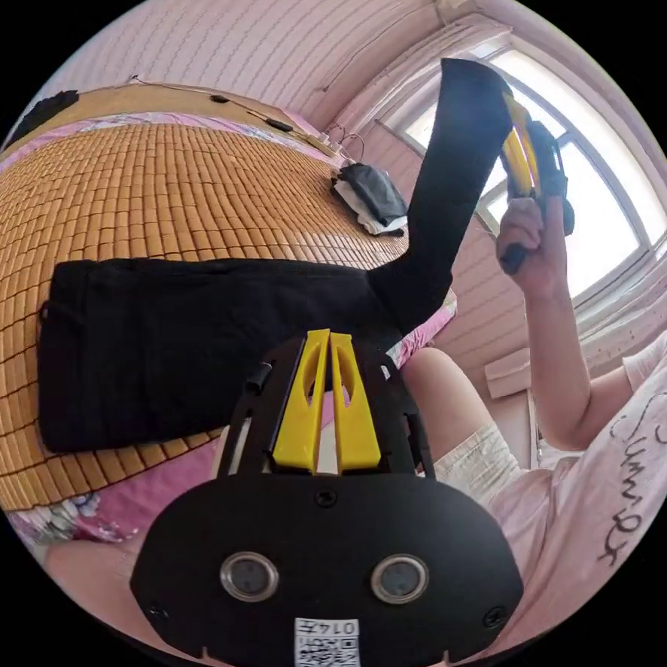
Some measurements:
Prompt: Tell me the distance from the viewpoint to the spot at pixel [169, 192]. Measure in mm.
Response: 261 mm

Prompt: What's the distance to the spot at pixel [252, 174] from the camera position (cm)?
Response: 42.4 cm

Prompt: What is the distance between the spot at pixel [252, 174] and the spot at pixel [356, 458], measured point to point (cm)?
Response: 61.0 cm

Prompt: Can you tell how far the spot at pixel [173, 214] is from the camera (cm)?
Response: 25.4 cm

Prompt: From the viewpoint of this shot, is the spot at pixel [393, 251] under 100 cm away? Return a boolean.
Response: true

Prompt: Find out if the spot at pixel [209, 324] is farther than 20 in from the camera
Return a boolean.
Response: false

